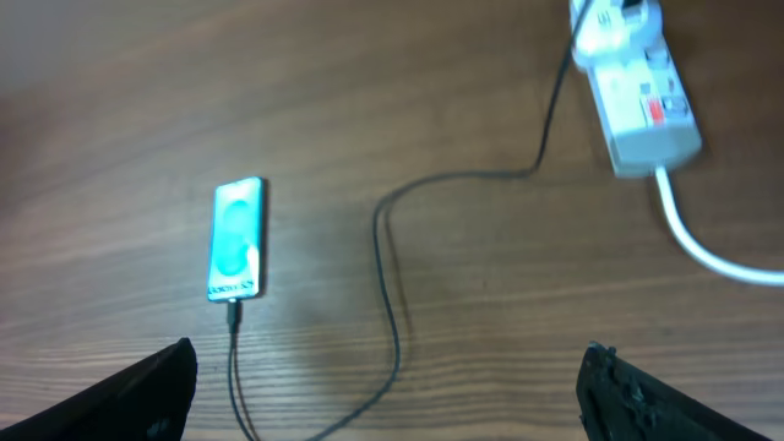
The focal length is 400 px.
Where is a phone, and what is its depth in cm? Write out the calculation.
Location: (235, 279)
Endpoints: (234, 299), (241, 181)
Apparent span = sqrt((241 - 234)**2 + (299 - 181)**2) = 118 px
True span ~ 14.4 cm
Depth = focal length * true span / apparent span = 400 * 14.4 / 118 = 48.8 cm
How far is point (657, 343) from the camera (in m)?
0.305
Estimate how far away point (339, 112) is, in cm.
48.5
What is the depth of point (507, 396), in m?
0.326
